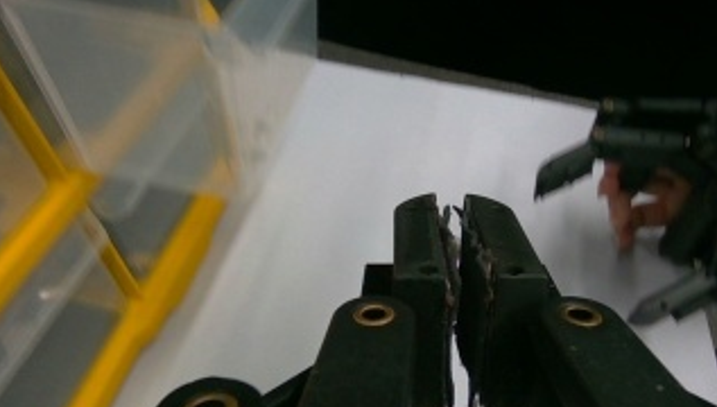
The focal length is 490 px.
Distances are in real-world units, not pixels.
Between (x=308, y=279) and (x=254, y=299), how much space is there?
3.6 centimetres

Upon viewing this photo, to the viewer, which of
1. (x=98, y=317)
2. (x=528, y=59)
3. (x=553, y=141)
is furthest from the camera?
(x=528, y=59)

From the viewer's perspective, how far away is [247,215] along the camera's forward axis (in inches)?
14.12

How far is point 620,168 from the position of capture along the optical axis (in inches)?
10.86

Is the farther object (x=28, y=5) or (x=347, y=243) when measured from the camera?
(x=347, y=243)

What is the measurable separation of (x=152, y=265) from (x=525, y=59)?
46.22 inches

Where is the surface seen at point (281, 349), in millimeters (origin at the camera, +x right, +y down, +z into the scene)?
(-45, 87, 294)

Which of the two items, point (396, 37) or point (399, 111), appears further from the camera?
point (396, 37)

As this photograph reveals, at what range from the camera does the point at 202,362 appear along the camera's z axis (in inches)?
11.31

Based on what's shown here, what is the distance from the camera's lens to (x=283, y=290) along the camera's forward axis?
320 mm

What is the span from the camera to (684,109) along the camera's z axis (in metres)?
0.26

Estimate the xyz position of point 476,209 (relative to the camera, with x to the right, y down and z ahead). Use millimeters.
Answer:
(25, 1, 103)

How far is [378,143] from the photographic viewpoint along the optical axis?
41.3 centimetres

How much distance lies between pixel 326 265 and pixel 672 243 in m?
0.23

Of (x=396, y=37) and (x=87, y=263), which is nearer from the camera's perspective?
(x=87, y=263)

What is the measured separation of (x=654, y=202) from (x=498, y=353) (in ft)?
1.01

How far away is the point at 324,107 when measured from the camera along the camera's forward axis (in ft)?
1.44

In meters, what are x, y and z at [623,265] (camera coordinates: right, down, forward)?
(0.192, 0.045, 0.338)

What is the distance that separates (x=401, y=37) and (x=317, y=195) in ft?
3.36

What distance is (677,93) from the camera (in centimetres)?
120.5

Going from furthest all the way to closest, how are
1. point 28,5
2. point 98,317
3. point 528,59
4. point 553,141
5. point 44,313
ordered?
point 528,59, point 553,141, point 98,317, point 44,313, point 28,5

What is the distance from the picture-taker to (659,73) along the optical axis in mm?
1176

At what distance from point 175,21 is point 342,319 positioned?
4.72 inches
